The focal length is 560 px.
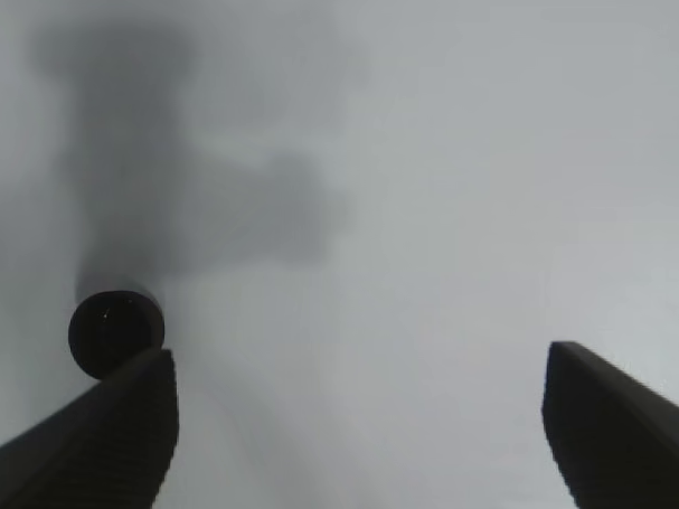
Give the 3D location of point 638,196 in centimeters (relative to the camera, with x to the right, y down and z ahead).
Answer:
(16.3, -3.2, 30.5)

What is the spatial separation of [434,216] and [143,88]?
18.7cm

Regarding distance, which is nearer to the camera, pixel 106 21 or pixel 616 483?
pixel 616 483

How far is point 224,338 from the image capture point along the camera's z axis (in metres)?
0.334

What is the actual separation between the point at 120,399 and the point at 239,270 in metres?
0.236

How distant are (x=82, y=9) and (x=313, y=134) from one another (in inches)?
6.34

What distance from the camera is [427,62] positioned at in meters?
0.313

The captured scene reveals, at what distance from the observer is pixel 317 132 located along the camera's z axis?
12.58 inches

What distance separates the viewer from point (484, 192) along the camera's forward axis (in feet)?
1.021

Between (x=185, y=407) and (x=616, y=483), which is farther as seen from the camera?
(x=185, y=407)

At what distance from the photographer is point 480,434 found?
0.321 meters

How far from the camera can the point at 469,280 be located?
1.033ft

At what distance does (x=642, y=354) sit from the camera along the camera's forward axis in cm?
31.1

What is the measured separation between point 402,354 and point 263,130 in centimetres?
15.2

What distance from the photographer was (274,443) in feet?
1.092

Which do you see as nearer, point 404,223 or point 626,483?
point 626,483

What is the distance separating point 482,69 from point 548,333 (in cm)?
15.2

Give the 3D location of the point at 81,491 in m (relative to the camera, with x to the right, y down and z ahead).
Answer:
(-0.037, 0.034, 0.083)

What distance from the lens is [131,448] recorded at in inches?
3.94

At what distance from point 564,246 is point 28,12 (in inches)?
13.57

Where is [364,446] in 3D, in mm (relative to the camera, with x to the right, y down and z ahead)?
(14, 111, 328)
